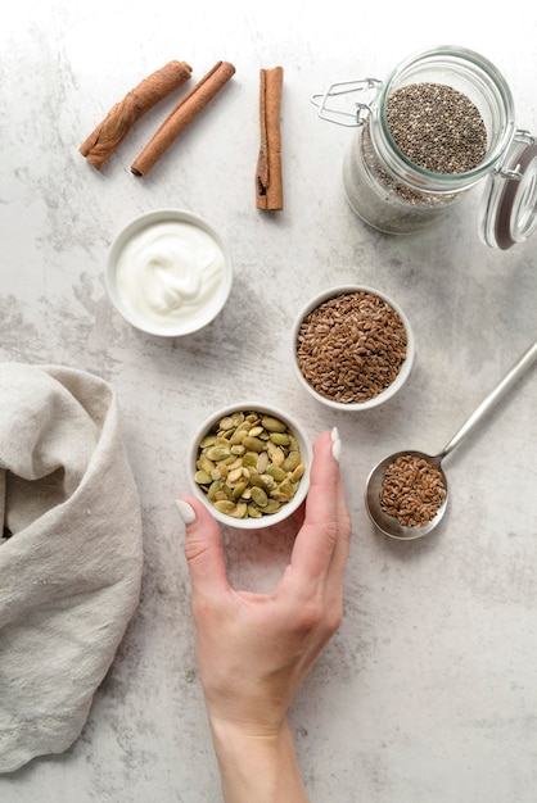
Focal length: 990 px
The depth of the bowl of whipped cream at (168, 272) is five hundred fifty-one millimetres.
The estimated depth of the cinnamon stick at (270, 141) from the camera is five hundred seventy-two millimetres.
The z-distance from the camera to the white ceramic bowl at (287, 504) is five hundred forty-eight millimetres.
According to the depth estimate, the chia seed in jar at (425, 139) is five hundred twenty-seven millimetres from the camera.
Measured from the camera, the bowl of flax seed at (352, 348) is five hundred forty-nine millimetres away.
